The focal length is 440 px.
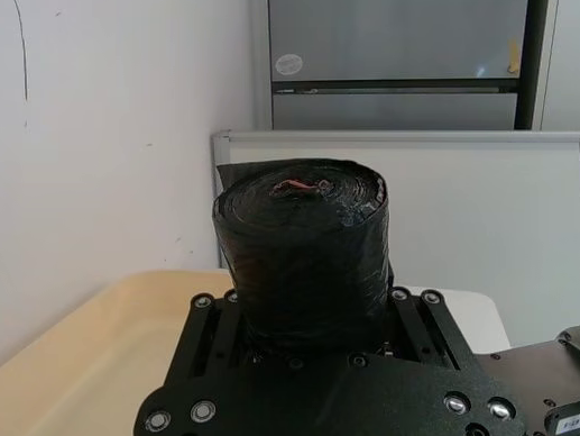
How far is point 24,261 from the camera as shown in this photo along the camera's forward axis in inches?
17.89

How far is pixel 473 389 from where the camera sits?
0.103m

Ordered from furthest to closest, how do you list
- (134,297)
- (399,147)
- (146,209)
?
1. (399,147)
2. (146,209)
3. (134,297)

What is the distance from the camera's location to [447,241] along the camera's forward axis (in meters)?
0.849

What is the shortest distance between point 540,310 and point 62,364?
82.4 cm

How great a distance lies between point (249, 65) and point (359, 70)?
0.273 metres

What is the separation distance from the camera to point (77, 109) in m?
0.519

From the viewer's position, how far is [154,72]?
67.4 centimetres

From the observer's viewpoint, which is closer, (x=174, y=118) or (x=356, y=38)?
(x=174, y=118)

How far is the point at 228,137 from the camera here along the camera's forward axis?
0.881 meters

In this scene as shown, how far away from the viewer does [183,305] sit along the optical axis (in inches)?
23.16

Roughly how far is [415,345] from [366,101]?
1.055m

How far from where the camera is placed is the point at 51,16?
47.2 cm

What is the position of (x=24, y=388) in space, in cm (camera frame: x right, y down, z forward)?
(-24.3, 15.5, 41.1)

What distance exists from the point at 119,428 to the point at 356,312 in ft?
1.310

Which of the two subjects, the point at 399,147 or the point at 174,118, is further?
the point at 399,147

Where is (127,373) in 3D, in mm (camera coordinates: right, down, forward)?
(-183, 176, 505)

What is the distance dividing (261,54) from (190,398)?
111.0 cm

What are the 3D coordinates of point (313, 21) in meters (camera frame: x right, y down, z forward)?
(0.059, -0.485, 1.093)

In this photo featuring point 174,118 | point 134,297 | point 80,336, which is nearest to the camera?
point 80,336

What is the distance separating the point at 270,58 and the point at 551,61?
2.189 feet

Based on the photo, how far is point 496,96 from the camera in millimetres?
1055

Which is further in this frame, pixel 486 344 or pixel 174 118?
pixel 174 118
